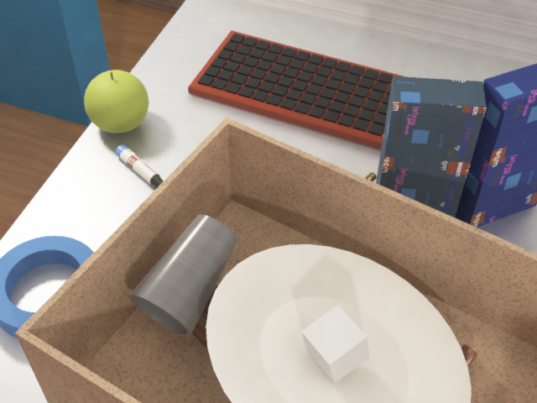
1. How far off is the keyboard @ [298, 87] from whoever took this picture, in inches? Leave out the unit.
38
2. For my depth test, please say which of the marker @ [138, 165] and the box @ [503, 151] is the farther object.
marker
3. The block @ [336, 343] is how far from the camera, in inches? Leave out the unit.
24
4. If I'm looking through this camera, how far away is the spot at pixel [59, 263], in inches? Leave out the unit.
32
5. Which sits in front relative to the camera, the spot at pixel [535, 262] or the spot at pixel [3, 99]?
spot at pixel [535, 262]
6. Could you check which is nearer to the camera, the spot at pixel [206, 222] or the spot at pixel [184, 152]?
spot at pixel [206, 222]
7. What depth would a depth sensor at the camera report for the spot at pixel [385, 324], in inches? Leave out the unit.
28
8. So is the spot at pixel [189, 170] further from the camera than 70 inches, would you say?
no
